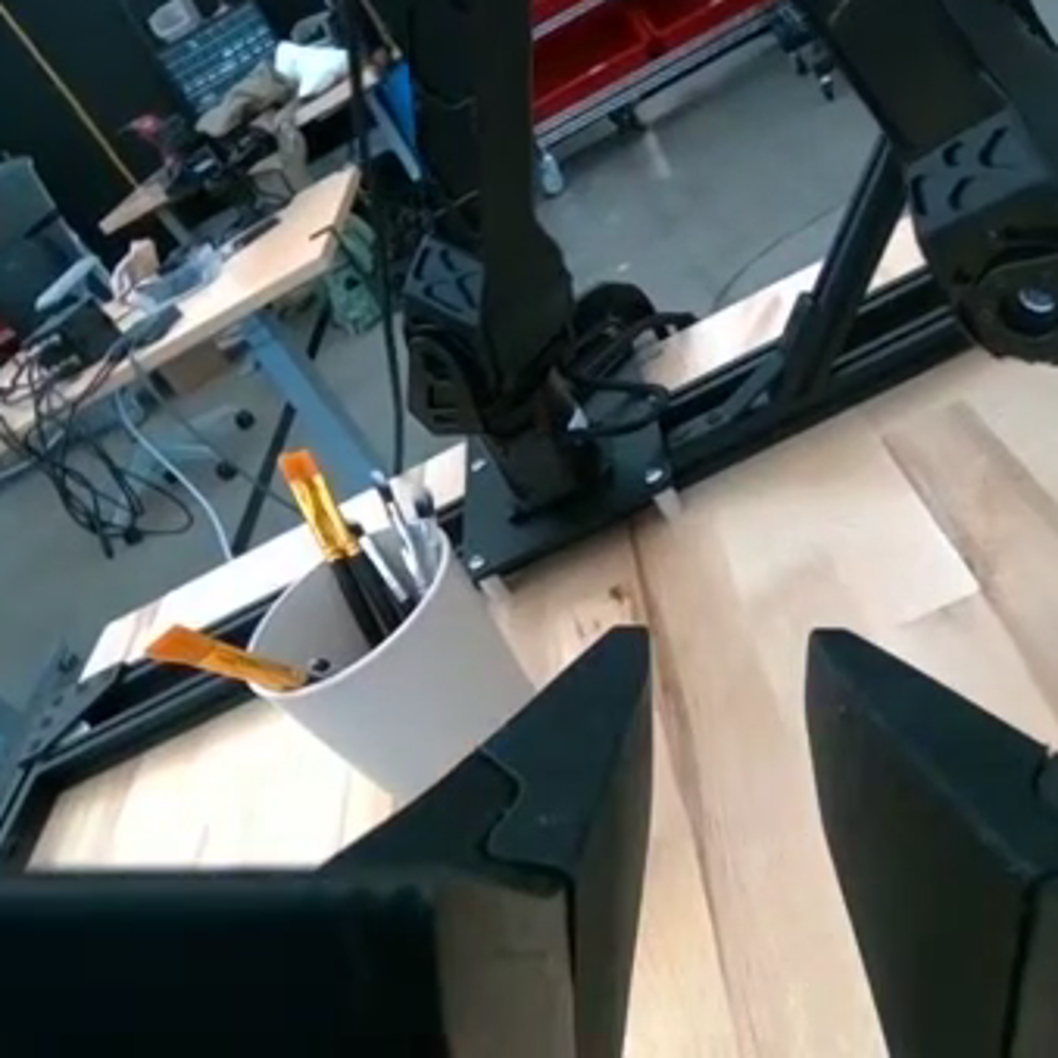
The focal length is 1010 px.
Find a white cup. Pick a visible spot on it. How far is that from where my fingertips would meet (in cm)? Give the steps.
Where the fingertips would meet: pixel (735, 681), depth ≈ 11.0 cm
White cup: pixel (416, 697), depth ≈ 35.0 cm
Forward = object depth - fingertip depth = 35.0 - 11.0 = 24.0 cm
Right of the fingertips ≈ -8.8 cm
Down from the fingertips ≈ 4.8 cm
Straight-line distance = sqrt(forward^2 + right^2 + down^2) = sqrt(24.0^2 + (-8.8)^2 + 4.8^2) = 26.0 cm
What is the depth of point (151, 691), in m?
0.631
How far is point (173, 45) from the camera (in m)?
4.076
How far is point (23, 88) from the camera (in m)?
4.027
